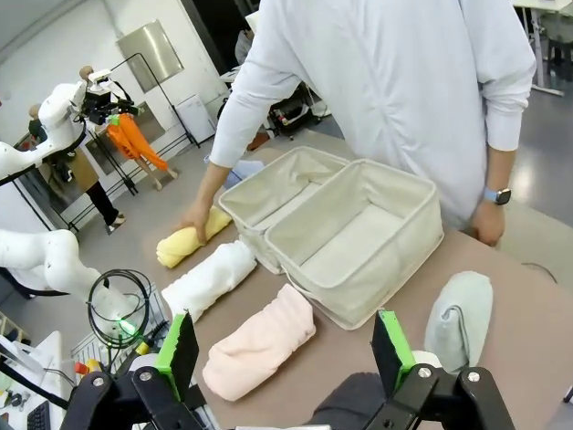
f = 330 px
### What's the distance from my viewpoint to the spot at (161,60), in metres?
3.81 metres

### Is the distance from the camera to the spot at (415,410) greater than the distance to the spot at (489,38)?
no

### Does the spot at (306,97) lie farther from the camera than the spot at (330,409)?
yes

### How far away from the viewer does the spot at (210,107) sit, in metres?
4.40 metres

